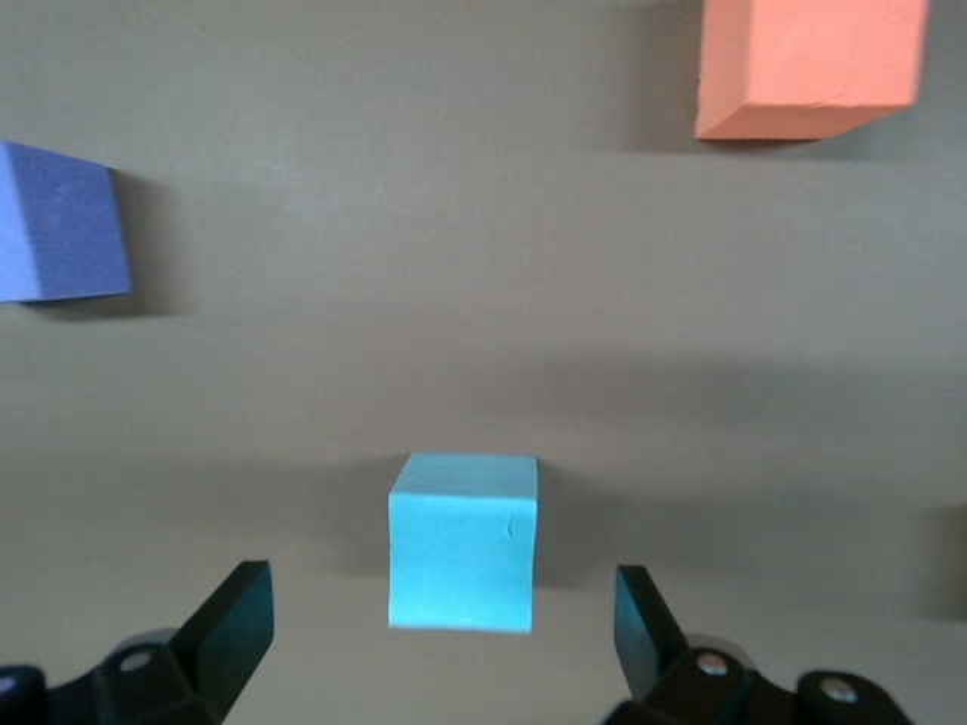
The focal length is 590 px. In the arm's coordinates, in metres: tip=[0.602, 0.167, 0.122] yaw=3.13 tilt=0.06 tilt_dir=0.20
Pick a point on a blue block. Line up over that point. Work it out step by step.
Blue block: at (461, 509)
Where the gripper would land: (471, 476)
Error right in the image ≈ -0.004 m
Error up in the image ≈ -0.009 m
Image right, in the arm's axes = (cos(yaw), sin(yaw)) = (cos(3.13), sin(3.13)) = (-1.000, 0.012)
Image up, in the arm's axes = (-sin(yaw), cos(yaw)) = (-0.012, -1.000)
Move = error right × image right + error up × image up = -0.004 × (-1.000, 0.012) + (-0.009) × (-0.012, -1.000) = (0.004, 0.009) m
Target = tip + move = (0.602, 0.167) + (0.004, 0.009) = (0.606, 0.176) m
Distance to move = √(0.004² + 0.009²) = 0.010 m
Already lined up (within 0.02 m)? 0.010 < 0.02, so yes
